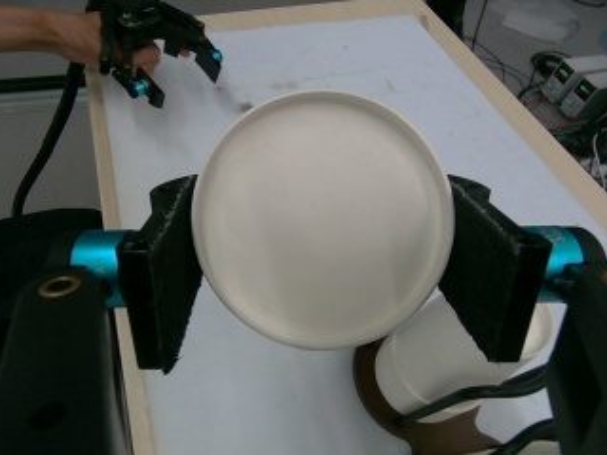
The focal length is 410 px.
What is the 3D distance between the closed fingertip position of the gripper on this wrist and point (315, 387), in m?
0.259

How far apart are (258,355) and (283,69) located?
40.3cm

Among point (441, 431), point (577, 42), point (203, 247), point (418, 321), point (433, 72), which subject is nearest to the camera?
point (203, 247)

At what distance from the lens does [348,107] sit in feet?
0.328

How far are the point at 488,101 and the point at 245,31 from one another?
369 mm

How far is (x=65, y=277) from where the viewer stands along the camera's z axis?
0.070 metres

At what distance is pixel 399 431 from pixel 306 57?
19.54 inches

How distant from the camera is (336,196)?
0.099 meters

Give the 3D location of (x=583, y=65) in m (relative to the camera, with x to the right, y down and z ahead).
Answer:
(1.064, -0.618, 1.615)

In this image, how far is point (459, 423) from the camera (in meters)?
0.330

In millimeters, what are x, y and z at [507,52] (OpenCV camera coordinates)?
(945, -816, 1953)

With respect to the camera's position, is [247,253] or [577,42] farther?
[577,42]

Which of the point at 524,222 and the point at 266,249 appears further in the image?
the point at 524,222

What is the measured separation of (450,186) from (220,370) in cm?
29.2

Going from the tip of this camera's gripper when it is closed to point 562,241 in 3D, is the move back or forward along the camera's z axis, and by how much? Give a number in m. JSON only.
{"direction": "back", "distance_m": 0.029}

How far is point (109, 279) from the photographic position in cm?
8.1

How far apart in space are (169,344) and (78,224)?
0.577m

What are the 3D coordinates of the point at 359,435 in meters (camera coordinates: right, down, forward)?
(0.043, 0.162, 0.323)

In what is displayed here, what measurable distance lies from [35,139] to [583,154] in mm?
1900

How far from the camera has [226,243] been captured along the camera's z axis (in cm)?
9.6

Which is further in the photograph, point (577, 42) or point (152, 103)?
point (577, 42)

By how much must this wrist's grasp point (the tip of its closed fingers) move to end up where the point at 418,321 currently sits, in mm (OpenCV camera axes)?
(73, 56, 166)

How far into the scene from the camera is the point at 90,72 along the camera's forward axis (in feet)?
1.741

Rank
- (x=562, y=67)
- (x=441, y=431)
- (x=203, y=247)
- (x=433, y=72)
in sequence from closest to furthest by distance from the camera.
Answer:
(x=203, y=247)
(x=441, y=431)
(x=433, y=72)
(x=562, y=67)

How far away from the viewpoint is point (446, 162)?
0.509m

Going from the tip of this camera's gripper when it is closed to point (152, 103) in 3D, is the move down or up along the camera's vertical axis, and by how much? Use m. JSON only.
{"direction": "up", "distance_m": 0.134}

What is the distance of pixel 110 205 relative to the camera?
1.366ft
